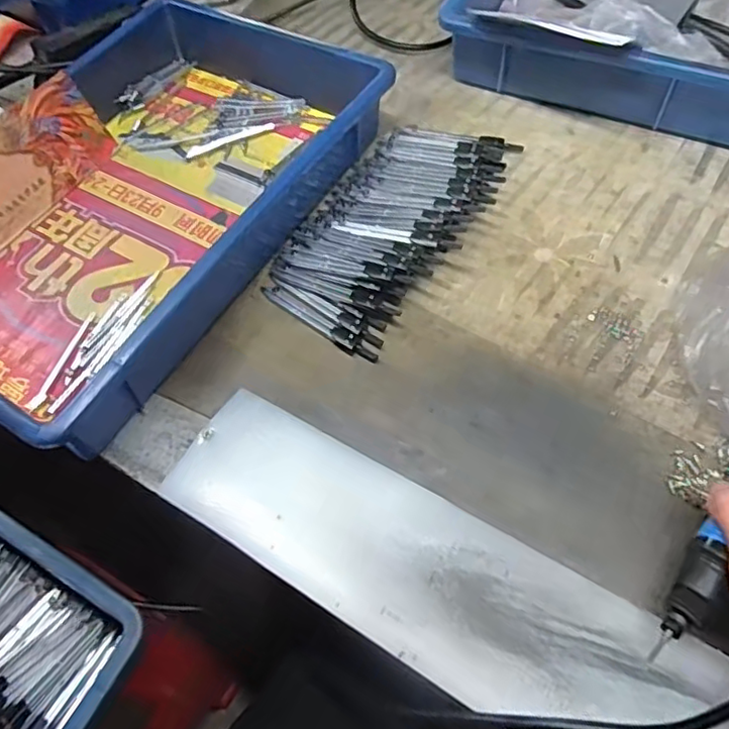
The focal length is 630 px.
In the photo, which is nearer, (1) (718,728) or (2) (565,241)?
(1) (718,728)

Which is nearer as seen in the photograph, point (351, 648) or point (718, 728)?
point (718, 728)

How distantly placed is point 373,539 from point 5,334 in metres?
0.332

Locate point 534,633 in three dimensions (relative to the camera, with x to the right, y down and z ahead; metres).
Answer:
(0.093, 0.148, 0.374)

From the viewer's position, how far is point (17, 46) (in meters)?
0.682

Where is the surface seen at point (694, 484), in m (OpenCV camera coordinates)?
(0.206, 0.073, 0.422)

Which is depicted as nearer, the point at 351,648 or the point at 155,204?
the point at 351,648

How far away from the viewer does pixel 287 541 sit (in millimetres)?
403

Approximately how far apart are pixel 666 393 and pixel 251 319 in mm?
307

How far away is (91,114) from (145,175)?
2.99 inches

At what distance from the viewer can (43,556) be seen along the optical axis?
50.2 centimetres

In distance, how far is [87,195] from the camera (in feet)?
1.853

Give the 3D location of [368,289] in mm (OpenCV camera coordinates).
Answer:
(1, -61, 492)

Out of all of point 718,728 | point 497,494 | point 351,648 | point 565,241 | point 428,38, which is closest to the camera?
point 718,728

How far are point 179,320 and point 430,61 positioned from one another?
413 mm

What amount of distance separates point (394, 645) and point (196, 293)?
10.04 inches

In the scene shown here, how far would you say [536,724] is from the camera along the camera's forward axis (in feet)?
1.143

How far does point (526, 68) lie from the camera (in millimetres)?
584

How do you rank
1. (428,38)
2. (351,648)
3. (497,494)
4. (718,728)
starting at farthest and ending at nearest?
(428,38) > (351,648) > (497,494) > (718,728)

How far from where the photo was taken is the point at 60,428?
0.370 metres

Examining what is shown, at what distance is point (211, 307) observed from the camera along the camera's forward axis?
474 mm

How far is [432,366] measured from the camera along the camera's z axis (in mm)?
474

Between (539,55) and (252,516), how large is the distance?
47.5 centimetres
